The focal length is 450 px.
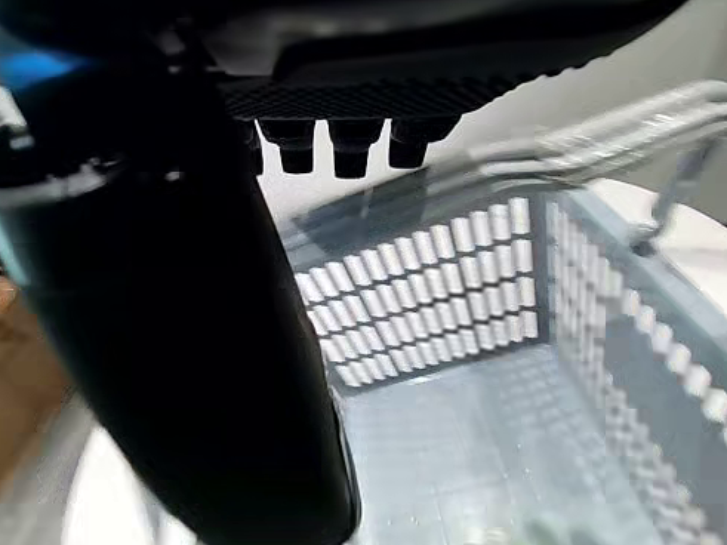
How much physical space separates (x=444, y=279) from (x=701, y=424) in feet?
0.619

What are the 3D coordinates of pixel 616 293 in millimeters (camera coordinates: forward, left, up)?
(292, -154, -12)

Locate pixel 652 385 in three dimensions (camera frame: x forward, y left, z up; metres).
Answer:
(0.258, -0.153, -0.060)

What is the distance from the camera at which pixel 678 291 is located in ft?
0.714

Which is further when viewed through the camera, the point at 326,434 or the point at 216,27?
the point at 326,434

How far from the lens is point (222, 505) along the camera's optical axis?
0.065 m

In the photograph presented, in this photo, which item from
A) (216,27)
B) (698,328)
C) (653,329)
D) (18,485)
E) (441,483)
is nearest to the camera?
(216,27)

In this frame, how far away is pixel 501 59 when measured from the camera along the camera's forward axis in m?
0.061

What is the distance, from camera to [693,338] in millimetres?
211

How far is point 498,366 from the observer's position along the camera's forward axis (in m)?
0.445

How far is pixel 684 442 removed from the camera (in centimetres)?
24.4

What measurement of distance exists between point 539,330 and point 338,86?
40.4 centimetres

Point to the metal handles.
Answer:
(631, 134)

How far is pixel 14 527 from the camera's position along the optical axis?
1.051 metres

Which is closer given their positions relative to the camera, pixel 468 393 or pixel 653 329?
pixel 653 329

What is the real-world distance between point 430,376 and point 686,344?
0.261 metres

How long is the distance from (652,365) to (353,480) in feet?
0.686

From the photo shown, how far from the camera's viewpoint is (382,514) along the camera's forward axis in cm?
39.4
